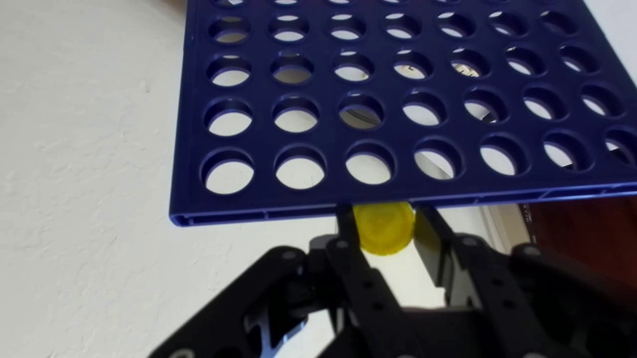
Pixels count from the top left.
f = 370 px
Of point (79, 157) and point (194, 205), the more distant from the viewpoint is point (79, 157).
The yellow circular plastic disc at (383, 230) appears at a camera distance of 0.160 m.
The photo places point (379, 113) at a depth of 0.188 m.
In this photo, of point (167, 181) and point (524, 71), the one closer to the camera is point (524, 71).
